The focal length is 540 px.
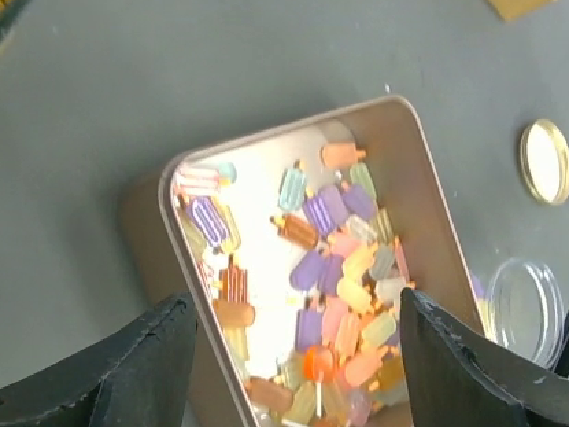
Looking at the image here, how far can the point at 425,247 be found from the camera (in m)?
0.37

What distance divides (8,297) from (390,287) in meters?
0.23

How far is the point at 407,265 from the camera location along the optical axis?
0.38m

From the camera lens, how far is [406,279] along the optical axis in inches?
14.82

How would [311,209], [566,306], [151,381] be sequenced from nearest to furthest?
[151,381]
[311,209]
[566,306]

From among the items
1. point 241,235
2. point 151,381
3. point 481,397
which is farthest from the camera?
point 241,235

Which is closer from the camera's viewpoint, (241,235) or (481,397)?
(481,397)

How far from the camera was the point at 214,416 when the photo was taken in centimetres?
26.2

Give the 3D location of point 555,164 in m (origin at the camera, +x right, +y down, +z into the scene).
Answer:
(0.280, -0.051, 0.549)

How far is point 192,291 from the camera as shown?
23.4 centimetres

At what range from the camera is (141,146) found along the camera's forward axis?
0.944 feet

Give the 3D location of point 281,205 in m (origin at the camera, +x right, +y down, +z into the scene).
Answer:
(-0.002, -0.005, 0.333)

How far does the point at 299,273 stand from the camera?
330 millimetres

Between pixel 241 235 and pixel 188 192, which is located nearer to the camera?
pixel 188 192

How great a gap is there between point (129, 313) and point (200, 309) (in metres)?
0.05

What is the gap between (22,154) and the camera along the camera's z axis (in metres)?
0.25

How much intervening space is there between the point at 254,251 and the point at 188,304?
6.96 inches

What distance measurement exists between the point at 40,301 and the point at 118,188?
2.65 inches

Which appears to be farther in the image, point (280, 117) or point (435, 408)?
point (280, 117)

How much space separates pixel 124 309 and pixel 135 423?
18.1 cm

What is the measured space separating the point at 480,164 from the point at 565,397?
43.0 cm

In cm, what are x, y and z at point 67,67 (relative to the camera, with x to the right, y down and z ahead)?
(-10.8, -7.2, 27.1)

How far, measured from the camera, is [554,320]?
517 mm
